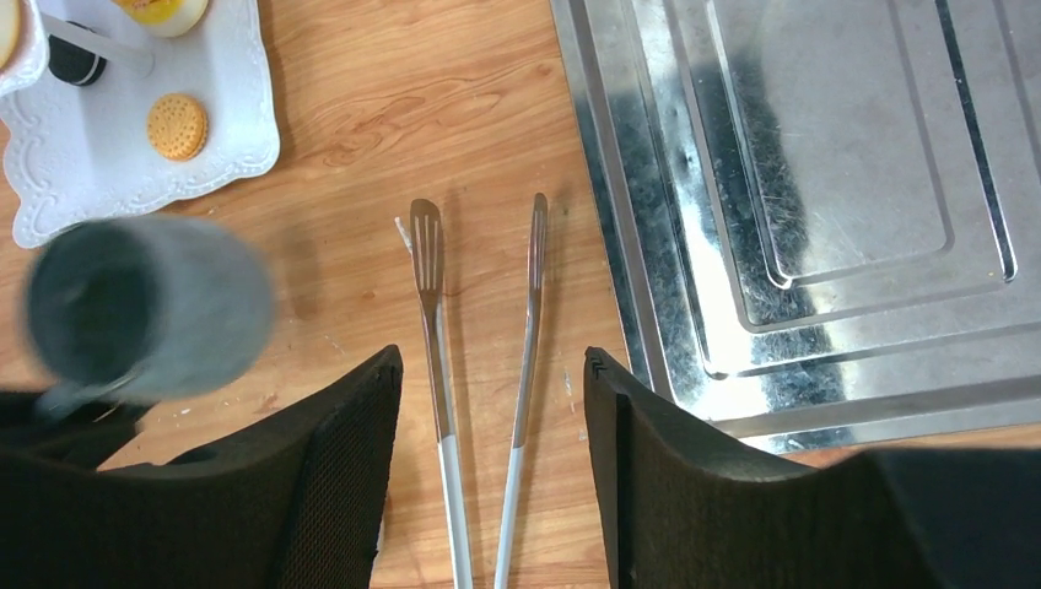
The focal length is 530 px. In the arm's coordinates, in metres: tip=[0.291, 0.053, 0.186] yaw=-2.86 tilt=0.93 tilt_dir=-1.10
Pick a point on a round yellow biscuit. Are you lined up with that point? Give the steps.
Round yellow biscuit: at (178, 125)
Where the gripper would land if lowered vertically: (579, 335)
Offset right in the picture: about -0.286 m
Offset up in the picture: about 0.148 m
Picture right, in the arm's axes = (cos(yaw), sin(yaw)) = (cos(-2.86), sin(-2.86)) = (-0.961, -0.278)
Picture up, in the arm's axes = (-sin(yaw), cos(yaw)) = (0.278, -0.961)
Move = offset right * picture right + offset up * picture up = -0.286 * (-0.961, -0.278) + 0.148 * (0.278, -0.961) = (0.316, -0.063) m
Goal = tip + move = (0.291, 0.053) + (0.316, -0.063) = (0.607, -0.010) m
Distance to move = sqrt(0.316^2 + (-0.063)^2) = 0.322 m
Lined up (within 0.02 m)? 0.322 >= 0.02, so no
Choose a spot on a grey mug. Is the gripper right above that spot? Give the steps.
Grey mug: at (150, 307)
Where the gripper would land if lowered vertically: (579, 335)
Offset right in the picture: about -0.174 m
Offset up in the picture: about 0.016 m
Picture right, in the arm's axes = (cos(yaw), sin(yaw)) = (cos(-2.86), sin(-2.86)) = (-0.961, -0.278)
Picture up, in the arm's axes = (-sin(yaw), cos(yaw)) = (0.278, -0.961)
Move = offset right * picture right + offset up * picture up = -0.174 * (-0.961, -0.278) + 0.016 * (0.278, -0.961) = (0.172, 0.033) m
Goal = tip + move = (0.291, 0.053) + (0.172, 0.033) = (0.463, 0.086) m
Distance to move = sqrt(0.172^2 + 0.033^2) = 0.175 m
Lined up (within 0.02 m)? 0.175 >= 0.02, so no
